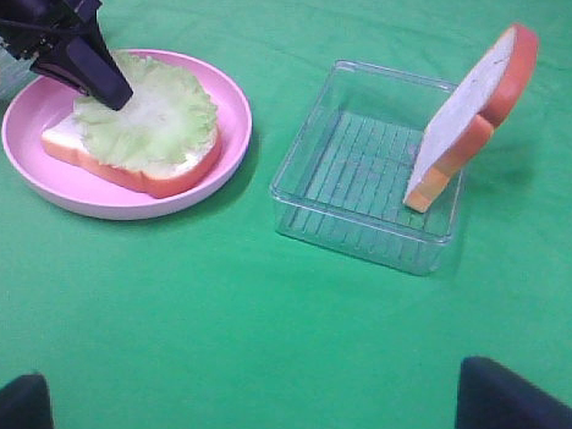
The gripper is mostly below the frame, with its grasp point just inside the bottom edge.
In the plane at right angles to the fingers, the tool must move to align with the orange crust at pixel column 505, row 97 by 17.9 centimetres right and 2.1 centimetres up.
In the pointing direction, the distance still to close between the jaws and the orange crust at pixel column 505, row 97 is 31.3 centimetres.
